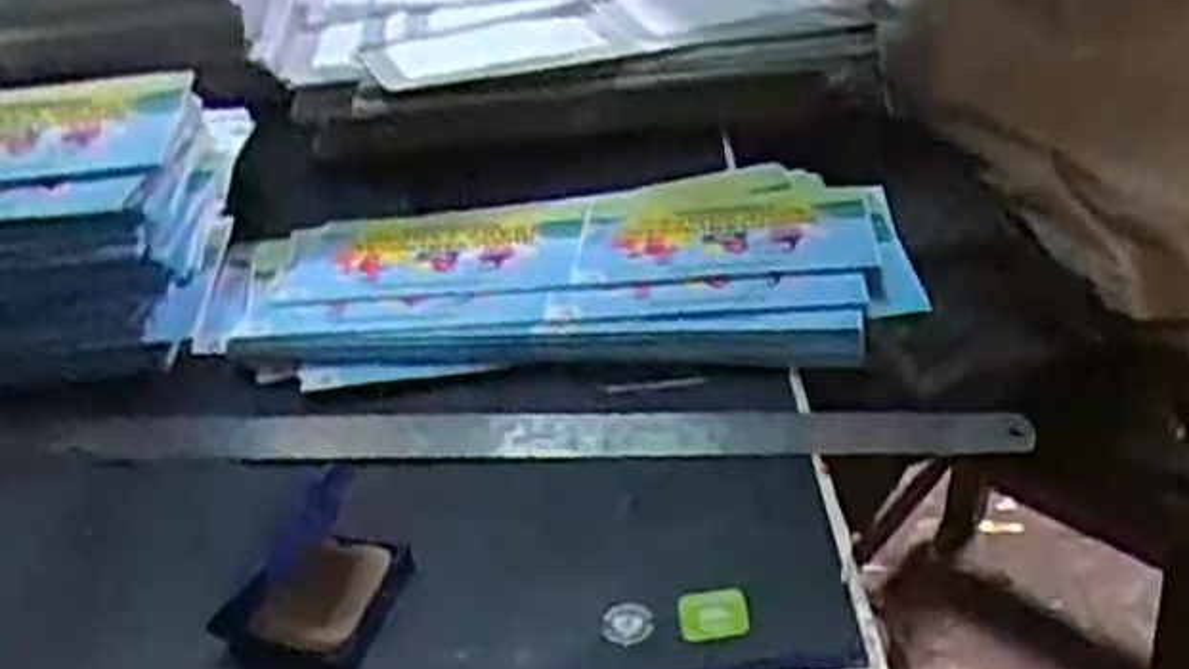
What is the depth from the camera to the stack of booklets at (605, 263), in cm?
66.9
